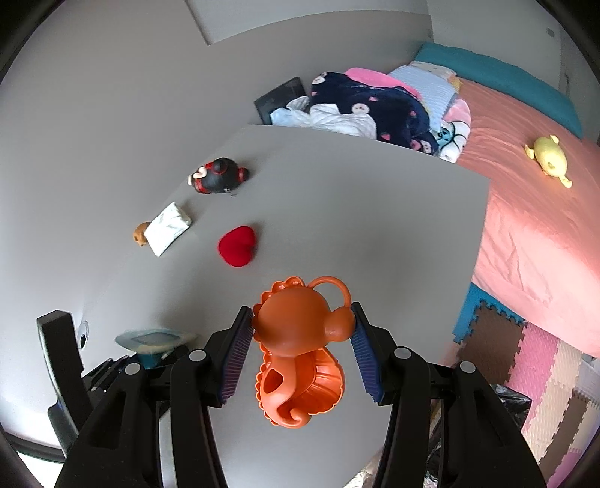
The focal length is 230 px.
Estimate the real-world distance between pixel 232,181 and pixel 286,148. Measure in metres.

0.117 metres

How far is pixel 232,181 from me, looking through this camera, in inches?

12.3 inches

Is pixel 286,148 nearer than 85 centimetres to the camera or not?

yes

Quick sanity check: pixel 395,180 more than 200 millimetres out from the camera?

yes

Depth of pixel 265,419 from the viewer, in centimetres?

16.8 centimetres

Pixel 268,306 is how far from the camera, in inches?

4.2 inches

